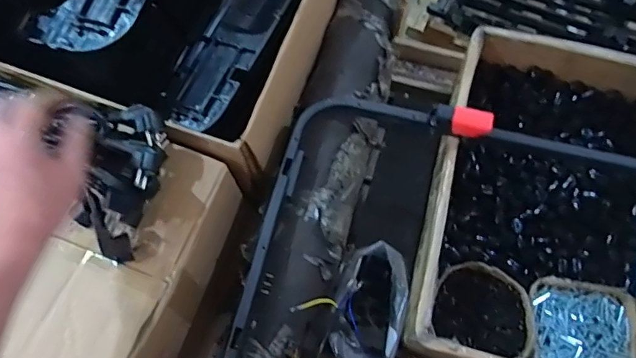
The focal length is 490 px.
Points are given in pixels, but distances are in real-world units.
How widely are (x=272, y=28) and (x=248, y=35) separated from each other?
0.041m

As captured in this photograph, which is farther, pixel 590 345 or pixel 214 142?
pixel 590 345

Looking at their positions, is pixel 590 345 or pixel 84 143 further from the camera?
pixel 590 345

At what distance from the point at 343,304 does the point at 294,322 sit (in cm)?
11.7

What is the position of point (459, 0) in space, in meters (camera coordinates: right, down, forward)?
(0.479, -0.600, 1.641)

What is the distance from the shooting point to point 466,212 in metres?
0.842

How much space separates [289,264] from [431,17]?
1410mm

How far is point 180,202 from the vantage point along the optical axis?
2.113 feet

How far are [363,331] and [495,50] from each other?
530 mm

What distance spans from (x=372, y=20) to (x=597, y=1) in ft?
3.884

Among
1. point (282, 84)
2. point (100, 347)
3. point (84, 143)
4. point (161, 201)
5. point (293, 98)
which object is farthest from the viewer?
point (293, 98)

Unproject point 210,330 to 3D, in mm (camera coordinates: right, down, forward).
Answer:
(-170, 241, 779)

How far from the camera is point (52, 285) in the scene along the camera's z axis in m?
0.620

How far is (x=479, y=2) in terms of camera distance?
1.641 metres

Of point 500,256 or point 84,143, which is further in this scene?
point 500,256

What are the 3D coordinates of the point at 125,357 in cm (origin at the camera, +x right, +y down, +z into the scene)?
(-22.5, 20.9, 57.5)

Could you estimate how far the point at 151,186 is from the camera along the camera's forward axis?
605mm

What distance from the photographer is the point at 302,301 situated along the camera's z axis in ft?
2.181

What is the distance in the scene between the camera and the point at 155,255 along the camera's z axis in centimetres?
62.3

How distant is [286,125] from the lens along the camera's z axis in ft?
2.541

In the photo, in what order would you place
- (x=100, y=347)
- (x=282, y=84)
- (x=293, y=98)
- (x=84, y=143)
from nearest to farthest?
(x=84, y=143) < (x=100, y=347) < (x=282, y=84) < (x=293, y=98)

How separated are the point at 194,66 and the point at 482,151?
50.8cm

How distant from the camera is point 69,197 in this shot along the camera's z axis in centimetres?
49.9
